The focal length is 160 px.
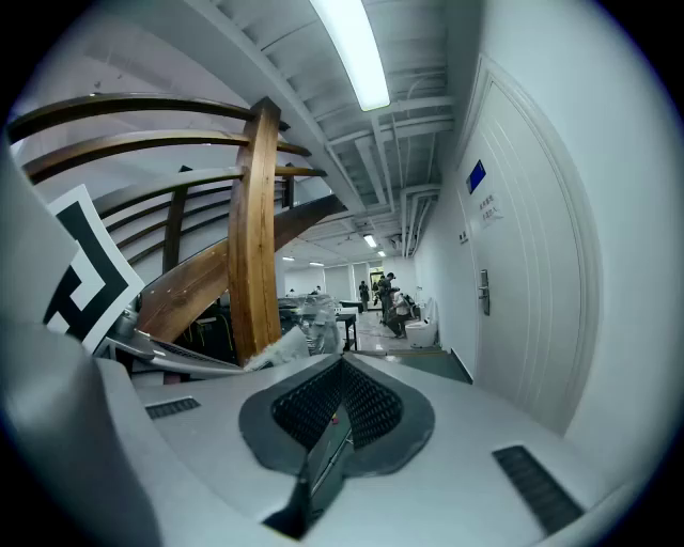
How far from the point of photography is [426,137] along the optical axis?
1.242 metres

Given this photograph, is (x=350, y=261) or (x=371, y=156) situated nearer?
(x=371, y=156)

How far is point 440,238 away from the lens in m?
2.159

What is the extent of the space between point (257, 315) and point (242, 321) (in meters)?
0.070

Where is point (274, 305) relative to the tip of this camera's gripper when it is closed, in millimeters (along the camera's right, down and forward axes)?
(-289, 80, 551)

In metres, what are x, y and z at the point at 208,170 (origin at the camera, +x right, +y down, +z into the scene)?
(-0.510, -0.395, 0.445)

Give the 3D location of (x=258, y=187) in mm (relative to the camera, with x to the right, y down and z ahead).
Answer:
(-378, -387, 621)

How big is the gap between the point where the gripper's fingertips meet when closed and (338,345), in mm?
1491

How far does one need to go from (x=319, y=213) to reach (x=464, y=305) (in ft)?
5.836

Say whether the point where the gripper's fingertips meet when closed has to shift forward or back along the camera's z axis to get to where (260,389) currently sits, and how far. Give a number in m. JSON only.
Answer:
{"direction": "back", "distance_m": 0.047}

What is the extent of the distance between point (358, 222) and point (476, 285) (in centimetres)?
283.6

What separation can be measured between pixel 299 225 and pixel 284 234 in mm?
207

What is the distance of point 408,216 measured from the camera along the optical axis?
2.782m

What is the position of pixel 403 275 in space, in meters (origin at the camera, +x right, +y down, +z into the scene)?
(1.663, 0.028, 4.278)

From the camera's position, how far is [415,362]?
1.961 m

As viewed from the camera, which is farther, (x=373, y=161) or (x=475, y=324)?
(x=373, y=161)

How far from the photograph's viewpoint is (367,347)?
10.834 ft

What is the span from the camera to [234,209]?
60.4 cm

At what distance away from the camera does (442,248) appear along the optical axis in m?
2.124

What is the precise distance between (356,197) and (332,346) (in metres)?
1.908

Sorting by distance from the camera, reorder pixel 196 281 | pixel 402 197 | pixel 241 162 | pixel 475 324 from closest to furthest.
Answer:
pixel 196 281 < pixel 241 162 < pixel 475 324 < pixel 402 197

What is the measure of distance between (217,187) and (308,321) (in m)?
2.000

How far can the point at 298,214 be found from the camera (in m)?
1.179

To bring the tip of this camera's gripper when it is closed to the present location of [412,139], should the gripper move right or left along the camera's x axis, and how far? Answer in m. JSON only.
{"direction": "right", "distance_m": 0.713}

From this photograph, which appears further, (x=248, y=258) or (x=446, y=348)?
(x=446, y=348)

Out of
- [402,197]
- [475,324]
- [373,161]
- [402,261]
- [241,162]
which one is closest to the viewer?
[241,162]

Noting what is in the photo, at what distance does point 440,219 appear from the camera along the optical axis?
1.992 meters
